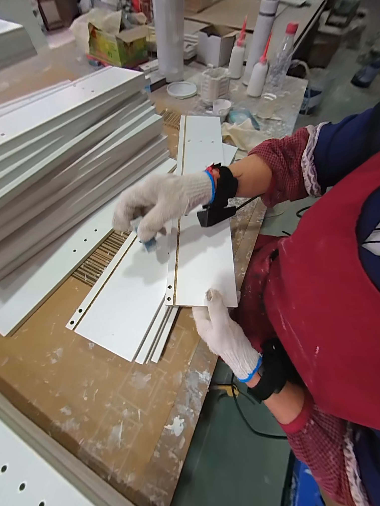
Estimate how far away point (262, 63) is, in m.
0.674
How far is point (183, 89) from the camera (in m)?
0.734
